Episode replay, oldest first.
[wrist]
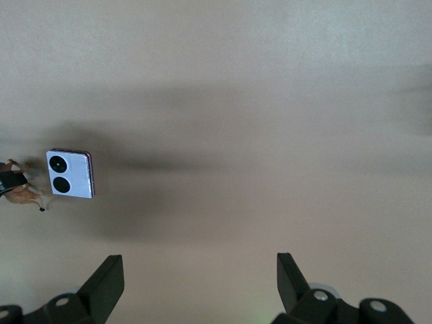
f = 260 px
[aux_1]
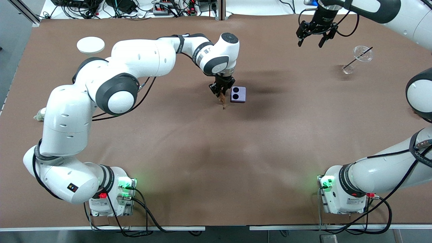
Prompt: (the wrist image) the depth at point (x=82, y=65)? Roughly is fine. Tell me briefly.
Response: I'd estimate 40 centimeters.

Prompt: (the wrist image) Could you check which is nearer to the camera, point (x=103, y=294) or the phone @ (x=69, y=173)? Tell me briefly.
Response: Looks like point (x=103, y=294).

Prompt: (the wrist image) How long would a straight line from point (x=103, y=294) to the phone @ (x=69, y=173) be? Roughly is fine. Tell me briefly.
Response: About 39 centimeters apart.

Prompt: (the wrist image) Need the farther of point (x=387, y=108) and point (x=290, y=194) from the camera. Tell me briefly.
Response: I'd go with point (x=290, y=194).

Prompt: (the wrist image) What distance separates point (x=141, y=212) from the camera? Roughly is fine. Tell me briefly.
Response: About 49 centimeters.

